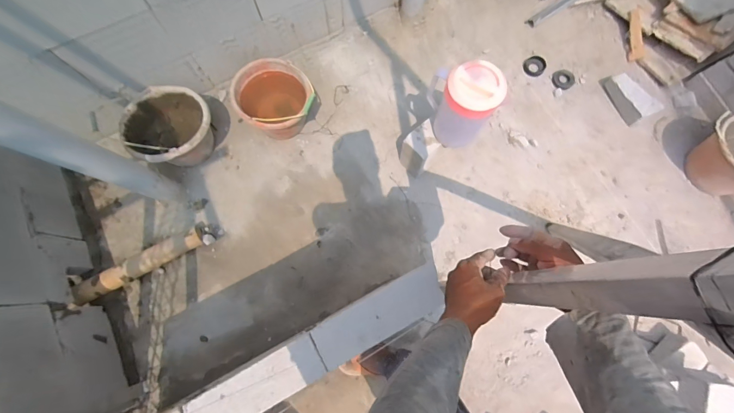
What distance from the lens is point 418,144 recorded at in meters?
1.126

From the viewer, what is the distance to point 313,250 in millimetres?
1234

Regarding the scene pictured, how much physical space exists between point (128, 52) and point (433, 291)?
1276 millimetres

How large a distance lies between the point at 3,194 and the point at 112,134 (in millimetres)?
335

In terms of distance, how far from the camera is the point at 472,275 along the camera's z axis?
0.444 m

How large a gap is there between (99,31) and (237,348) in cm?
112.0

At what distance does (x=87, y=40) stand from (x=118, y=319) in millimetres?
934

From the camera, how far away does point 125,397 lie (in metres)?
1.080

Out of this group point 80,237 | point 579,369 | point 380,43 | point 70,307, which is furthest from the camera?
point 380,43

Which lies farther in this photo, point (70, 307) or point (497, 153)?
point (497, 153)

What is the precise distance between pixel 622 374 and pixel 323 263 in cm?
98.5

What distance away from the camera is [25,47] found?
0.952 meters

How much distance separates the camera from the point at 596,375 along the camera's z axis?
36.2 centimetres

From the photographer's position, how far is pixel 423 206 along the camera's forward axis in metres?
1.285

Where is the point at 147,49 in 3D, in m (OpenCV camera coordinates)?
(-0.772, -0.550, 1.157)

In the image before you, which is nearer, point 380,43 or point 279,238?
point 279,238

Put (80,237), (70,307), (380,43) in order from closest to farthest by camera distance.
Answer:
(70,307) < (80,237) < (380,43)

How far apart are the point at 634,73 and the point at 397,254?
1.344m

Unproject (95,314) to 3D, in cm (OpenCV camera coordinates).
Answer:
(-91.9, 36.6, 111.5)

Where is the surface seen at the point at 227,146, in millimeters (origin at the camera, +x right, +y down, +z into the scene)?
(-579, -248, 1371)

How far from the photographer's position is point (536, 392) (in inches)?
43.61

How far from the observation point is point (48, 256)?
104.0cm
